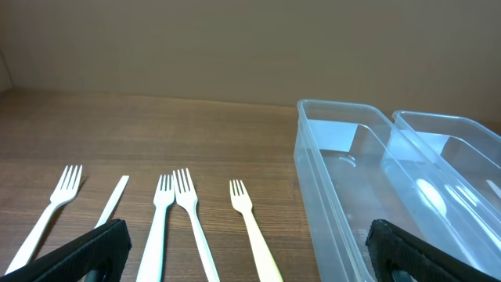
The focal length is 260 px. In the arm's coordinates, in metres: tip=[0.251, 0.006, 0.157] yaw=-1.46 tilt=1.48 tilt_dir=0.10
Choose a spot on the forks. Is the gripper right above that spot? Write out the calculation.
Forks: at (188, 200)
Spot straight below the gripper: below the picture
Error right in the picture ≈ -0.068 m
Error up in the picture ≈ 0.180 m
Picture right, in the arm's axes = (cos(yaw), sin(yaw)) = (cos(-1.46), sin(-1.46)) = (0.111, -0.994)
Picture up, in the arm's axes = (-sin(yaw), cos(yaw)) = (0.994, 0.111)
Move = error right × picture right + error up × picture up = -0.068 × (0.111, -0.994) + 0.180 × (0.994, 0.111) = (0.171, 0.088) m
Target = tip + move = (0.251, 0.006) + (0.171, 0.088) = (0.422, 0.094) m
Length of the move = √(0.171² + 0.088²) = 0.192 m
Lined up (within 0.02 m)? 0.192 ≥ 0.02, so no
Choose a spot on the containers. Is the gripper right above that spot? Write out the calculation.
Containers: at (329, 180)
Spot straight below the gripper: below the picture
Error right in the picture ≈ 0.080 m
Error up in the picture ≈ 0.119 m
Picture right, in the arm's axes = (cos(yaw), sin(yaw)) = (cos(-1.46), sin(-1.46)) = (0.111, -0.994)
Picture up, in the arm's axes = (-sin(yaw), cos(yaw)) = (0.994, 0.111)
Move = error right × picture right + error up × picture up = 0.080 × (0.111, -0.994) + 0.119 × (0.994, 0.111) = (0.127, -0.066) m
Target = tip + move = (0.251, 0.006) + (0.127, -0.066) = (0.378, -0.060) m
Length of the move = √(0.127² + (-0.066)²) = 0.143 m
Lined up (within 0.02 m)? 0.143 ≥ 0.02, so no
